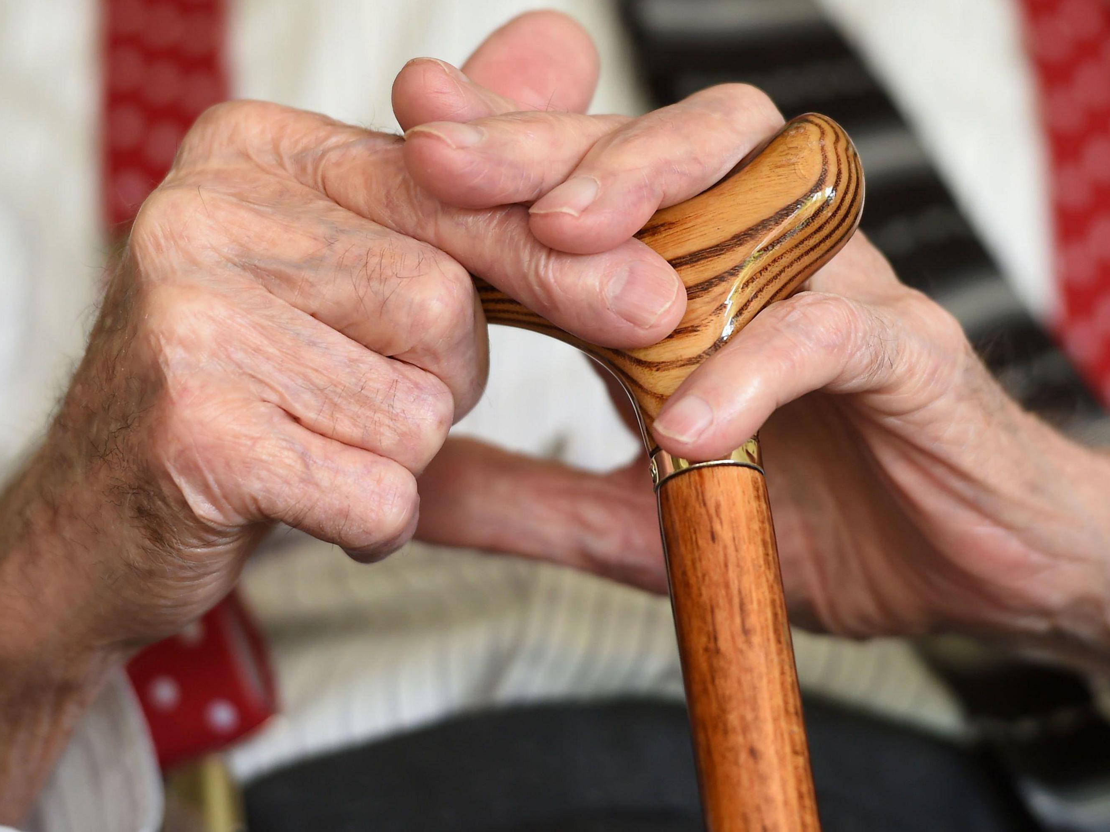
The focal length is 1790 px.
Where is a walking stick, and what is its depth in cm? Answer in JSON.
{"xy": [731, 492], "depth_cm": 38.4}
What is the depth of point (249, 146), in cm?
43.0
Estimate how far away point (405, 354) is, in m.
0.407
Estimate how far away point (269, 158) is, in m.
0.429
